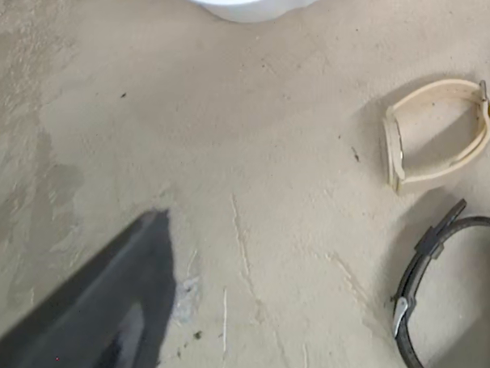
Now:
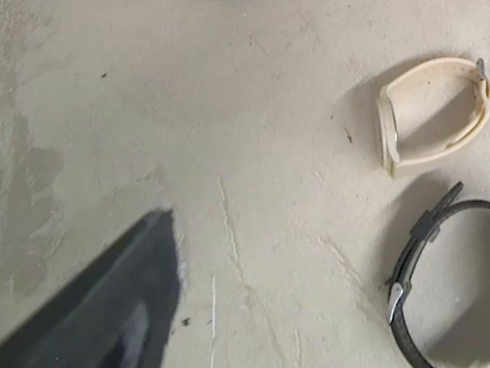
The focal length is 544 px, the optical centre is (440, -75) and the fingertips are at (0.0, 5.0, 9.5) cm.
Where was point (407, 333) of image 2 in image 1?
[411, 348]
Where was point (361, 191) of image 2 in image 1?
[368, 208]
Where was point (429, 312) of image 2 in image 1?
[433, 329]
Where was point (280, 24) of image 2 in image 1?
[292, 47]
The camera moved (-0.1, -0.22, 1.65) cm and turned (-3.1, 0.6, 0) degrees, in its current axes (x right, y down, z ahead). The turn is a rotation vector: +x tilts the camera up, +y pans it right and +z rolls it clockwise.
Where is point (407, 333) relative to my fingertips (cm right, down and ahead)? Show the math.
Same point in image 1: (411, 348)
Lens distortion: small
Without the rotation = (411, 348) rotated by (3.1, -0.6, 0) degrees = (407, 303)
Disparity in y = 303 - 333 = -30 px
Pixels from centre = 303 - (-75) = 378 px
Depth = (focal length * move down - pixels from centre * move ahead) / disparity = (544 * (-0.22) - 378 * 1.65) / (-30) = (-119.68 - 623.7) / (-30) = -743.38 / (-30) = 24.8 cm
Right of the camera ≈ -1.5 cm
Down from the camera ≈ 17.5 cm
Offset = (right, down, depth) - fingertips = (-1.5, 17.5, 24.8) - (0.0, 5.0, 9.5) = (-1.5, 12.5, 15.3) cm
Between the fingers? no
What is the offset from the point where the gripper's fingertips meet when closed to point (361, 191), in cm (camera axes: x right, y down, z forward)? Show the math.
Same point in image 1: (368, 208)
Lens distortion: small
Without the rotation = (368, 208) rotated by (3.1, -0.6, 0) degrees = (364, 172)
Disparity in y = 172 - 191 = -19 px
Pixels from centre = 172 - (-75) = 247 px
Depth = (focal length * move down - pixels from centre * move ahead) / disparity = (544 * (-0.22) - 247 * 1.65) / (-19) = (-119.68 - 407.55) / (-19) = -527.23 / (-19) = 27.7 cm
Right of the camera ≈ -4.0 cm
Down from the camera ≈ 12.7 cm
Offset = (right, down, depth) - fingertips = (-4.0, 12.7, 27.7) - (0.0, 5.0, 9.5) = (-4.0, 7.7, 18.2) cm
Between the fingers? no
